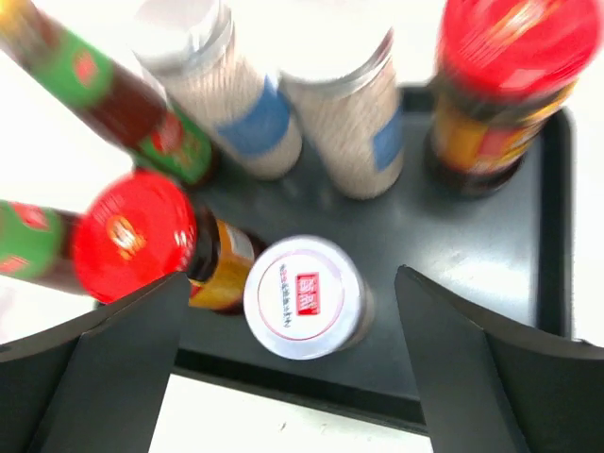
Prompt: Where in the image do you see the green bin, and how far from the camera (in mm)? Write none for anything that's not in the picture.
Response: none

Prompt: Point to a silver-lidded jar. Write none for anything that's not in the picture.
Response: <304, 297>

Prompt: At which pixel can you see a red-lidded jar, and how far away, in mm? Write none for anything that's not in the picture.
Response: <137, 237>, 176 millimeters

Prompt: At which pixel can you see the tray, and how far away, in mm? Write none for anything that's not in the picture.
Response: <472, 245>, 262 millimeters

